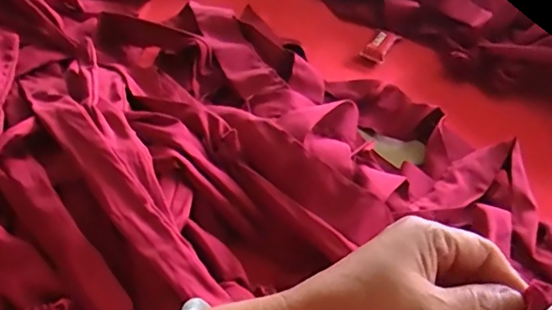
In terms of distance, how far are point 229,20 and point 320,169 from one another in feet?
0.822

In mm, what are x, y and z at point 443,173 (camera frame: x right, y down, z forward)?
(160, 17, 518)

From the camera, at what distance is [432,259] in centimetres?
29.3

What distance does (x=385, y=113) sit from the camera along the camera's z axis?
22.70 inches

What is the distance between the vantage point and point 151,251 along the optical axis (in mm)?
369

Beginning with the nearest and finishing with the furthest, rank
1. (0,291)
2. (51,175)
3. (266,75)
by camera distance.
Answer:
(0,291), (51,175), (266,75)

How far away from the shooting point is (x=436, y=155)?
20.98 inches

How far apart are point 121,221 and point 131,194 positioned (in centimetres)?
2.3

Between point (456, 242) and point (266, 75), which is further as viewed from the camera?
point (266, 75)

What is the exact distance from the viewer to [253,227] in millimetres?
449

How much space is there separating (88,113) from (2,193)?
9.3 centimetres

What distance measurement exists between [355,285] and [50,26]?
1.400 feet

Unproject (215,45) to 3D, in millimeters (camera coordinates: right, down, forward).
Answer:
(-65, -117, 584)

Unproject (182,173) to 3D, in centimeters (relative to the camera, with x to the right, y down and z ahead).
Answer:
(-7.5, 1.5, 43.6)

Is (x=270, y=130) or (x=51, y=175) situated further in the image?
(x=270, y=130)

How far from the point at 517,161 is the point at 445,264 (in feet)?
0.881

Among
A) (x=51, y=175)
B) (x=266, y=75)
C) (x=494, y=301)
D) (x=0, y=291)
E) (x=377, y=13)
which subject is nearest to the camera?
(x=494, y=301)

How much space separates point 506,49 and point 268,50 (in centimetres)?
27.7

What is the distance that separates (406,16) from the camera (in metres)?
0.692

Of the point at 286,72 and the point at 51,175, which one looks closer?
the point at 51,175

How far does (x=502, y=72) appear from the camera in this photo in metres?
0.630

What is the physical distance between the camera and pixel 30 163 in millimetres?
409

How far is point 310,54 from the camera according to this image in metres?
0.658
